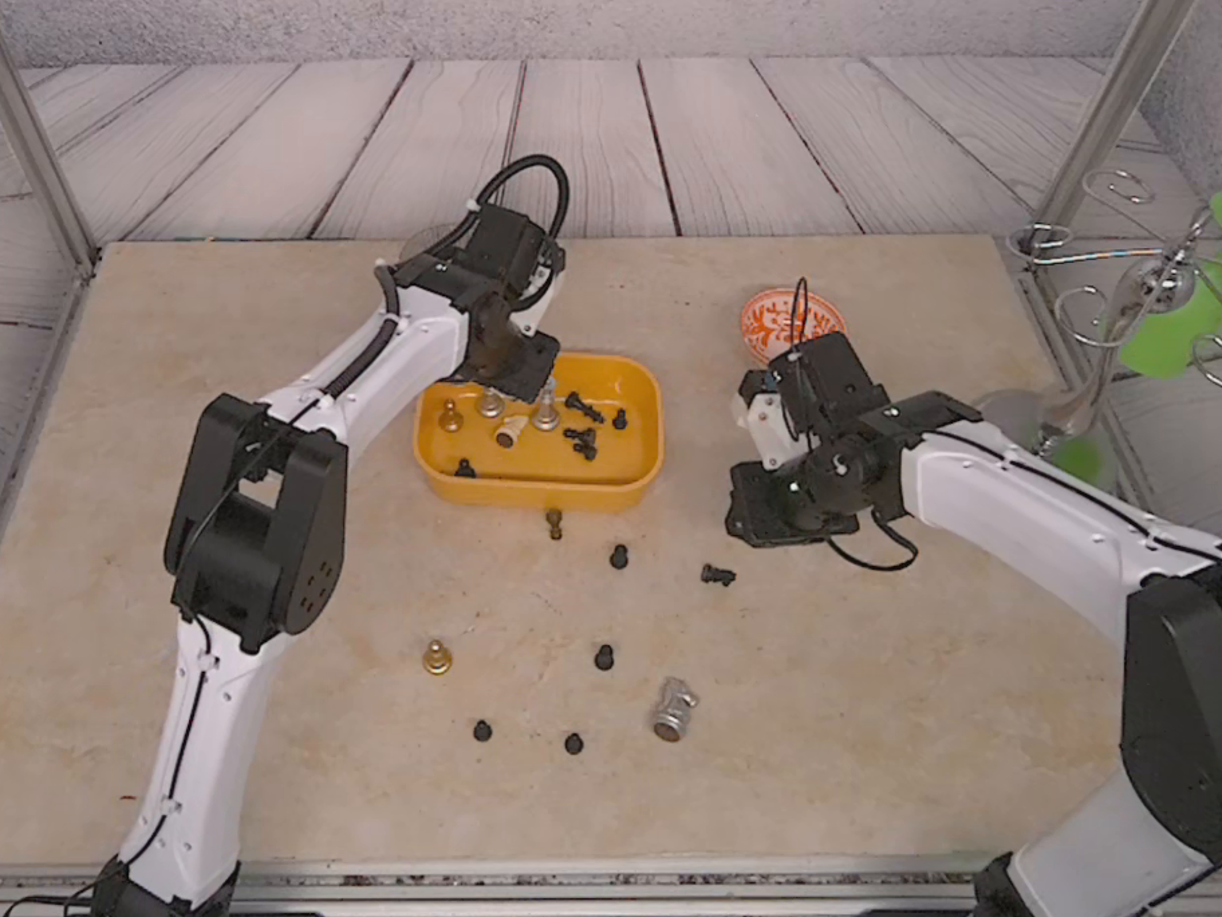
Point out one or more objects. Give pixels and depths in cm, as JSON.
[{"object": "metal cup tree stand", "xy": [1186, 299], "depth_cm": 82.1}, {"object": "silver rook chess piece", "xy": [675, 701], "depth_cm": 86.9}]
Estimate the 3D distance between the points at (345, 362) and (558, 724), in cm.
40.9
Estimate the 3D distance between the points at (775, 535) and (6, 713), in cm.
67.7
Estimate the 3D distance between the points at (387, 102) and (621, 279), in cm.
34.1
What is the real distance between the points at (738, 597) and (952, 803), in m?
0.232
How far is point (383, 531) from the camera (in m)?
0.995
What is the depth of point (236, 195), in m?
1.214
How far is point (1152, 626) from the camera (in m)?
0.460
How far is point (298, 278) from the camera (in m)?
1.239
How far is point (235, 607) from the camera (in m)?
0.602
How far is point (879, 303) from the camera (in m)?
1.176
